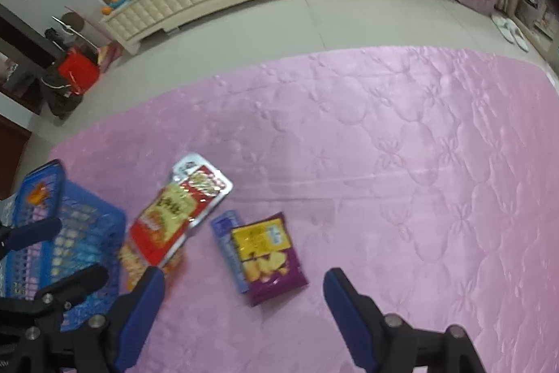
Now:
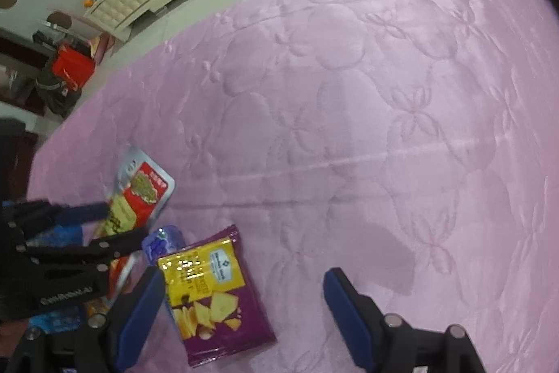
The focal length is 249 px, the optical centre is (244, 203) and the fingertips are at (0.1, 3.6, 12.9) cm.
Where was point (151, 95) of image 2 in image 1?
[208, 118]
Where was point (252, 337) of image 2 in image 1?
[294, 280]
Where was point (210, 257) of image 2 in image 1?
[268, 229]
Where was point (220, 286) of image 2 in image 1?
[275, 247]
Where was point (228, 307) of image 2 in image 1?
[280, 260]
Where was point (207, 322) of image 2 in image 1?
[267, 269]
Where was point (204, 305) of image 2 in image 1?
[265, 259]
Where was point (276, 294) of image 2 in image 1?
[309, 253]
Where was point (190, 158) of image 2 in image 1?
[247, 168]
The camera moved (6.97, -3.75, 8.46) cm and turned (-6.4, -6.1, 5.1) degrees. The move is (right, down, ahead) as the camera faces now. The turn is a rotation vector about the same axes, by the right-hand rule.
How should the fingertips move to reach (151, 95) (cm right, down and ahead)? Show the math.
Same point in image 1: (208, 118)
Lens distortion: too large to triangulate
Estimated depth ≈ 22.9 cm
Right of the camera ≈ -9.7 cm
Down from the camera ≈ -11.3 cm
Offset = (right, down, depth) − fingertips = (-9.7, -11.3, 22.9) − (0.1, 3.6, 12.9) = (-9.8, -14.9, 10.0) cm
If I closed now, would that point be between the fingertips? no
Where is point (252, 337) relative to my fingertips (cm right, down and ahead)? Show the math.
Same point in image 1: (294, 280)
Lens distortion: too large to triangulate
Estimated depth ≈ 13.2 cm
Right of the camera ≈ 0.5 cm
Down from the camera ≈ 7.9 cm
Offset = (right, down, depth) − fingertips = (0.5, 7.9, 13.2) − (0.1, 3.6, 12.9) = (0.4, 4.3, 0.3) cm
If I closed now, would that point be between the fingertips? no
